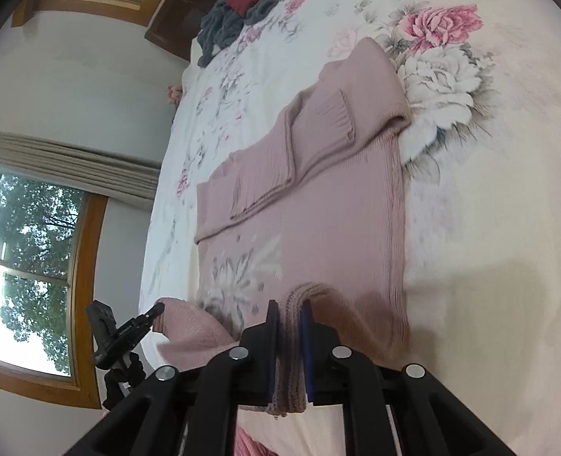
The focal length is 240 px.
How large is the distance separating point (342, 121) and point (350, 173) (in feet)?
0.239

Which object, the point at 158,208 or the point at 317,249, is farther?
the point at 158,208

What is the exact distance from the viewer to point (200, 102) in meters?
0.881

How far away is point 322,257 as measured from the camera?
0.242m

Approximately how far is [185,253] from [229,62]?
0.729 metres

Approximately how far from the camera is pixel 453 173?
5.82 inches

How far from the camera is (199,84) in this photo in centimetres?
100.4

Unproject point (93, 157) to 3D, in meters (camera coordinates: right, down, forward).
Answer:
(-1.247, -0.498, 1.185)

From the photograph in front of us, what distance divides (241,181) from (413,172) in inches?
12.77

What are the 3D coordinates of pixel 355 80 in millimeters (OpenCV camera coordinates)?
(91, -188, 249)

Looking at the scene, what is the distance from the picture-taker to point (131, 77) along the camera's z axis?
1.501 metres

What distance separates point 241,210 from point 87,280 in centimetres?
138.9

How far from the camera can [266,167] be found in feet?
1.229

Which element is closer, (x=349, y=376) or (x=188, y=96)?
(x=349, y=376)

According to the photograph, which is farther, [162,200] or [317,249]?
[162,200]

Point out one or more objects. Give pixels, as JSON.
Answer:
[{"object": "window", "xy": [23, 260]}]

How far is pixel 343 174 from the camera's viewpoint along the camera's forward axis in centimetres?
24.6

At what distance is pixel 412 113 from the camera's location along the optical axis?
186 millimetres
